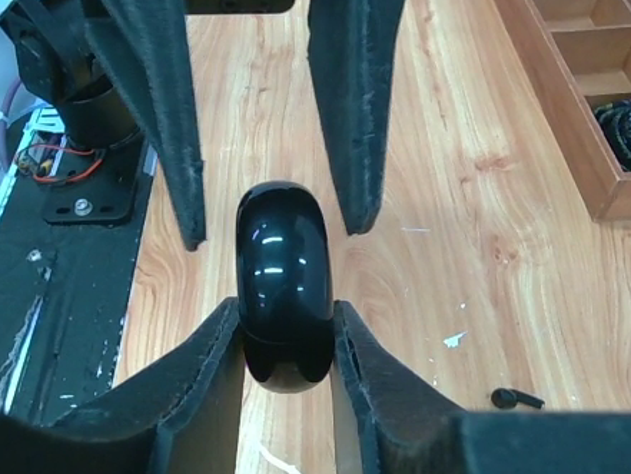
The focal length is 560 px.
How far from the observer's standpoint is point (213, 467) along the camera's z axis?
3.65 inches

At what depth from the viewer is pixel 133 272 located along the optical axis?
413 millimetres

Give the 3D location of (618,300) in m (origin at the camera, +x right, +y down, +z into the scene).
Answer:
(0.211, 0.044, 0.384)

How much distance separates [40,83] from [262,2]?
29.3cm

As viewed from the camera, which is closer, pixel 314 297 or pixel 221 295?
pixel 314 297

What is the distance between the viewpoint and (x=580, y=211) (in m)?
0.430

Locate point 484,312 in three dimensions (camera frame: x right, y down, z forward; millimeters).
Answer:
(116, 52, 382)

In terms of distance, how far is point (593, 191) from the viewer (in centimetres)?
42.0

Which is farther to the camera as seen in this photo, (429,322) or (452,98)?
(452,98)

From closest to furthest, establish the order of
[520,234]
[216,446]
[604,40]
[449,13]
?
[216,446], [520,234], [604,40], [449,13]

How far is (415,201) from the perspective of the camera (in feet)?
1.450

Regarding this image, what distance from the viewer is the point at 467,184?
45.1 cm

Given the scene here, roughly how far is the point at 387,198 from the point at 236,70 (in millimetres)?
214

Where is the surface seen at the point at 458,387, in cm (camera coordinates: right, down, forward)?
(9.1, 9.6, 35.3)

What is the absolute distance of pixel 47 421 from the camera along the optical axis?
1.142 ft

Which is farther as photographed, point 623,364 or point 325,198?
point 325,198

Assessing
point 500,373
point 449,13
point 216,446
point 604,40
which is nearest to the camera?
point 216,446

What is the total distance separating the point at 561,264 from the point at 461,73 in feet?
0.723

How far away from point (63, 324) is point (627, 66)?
52.6 cm

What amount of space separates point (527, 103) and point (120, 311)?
388 mm

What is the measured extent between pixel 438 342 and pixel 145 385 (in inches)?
12.08

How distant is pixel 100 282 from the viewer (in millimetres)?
407

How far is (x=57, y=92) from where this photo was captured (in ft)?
1.307
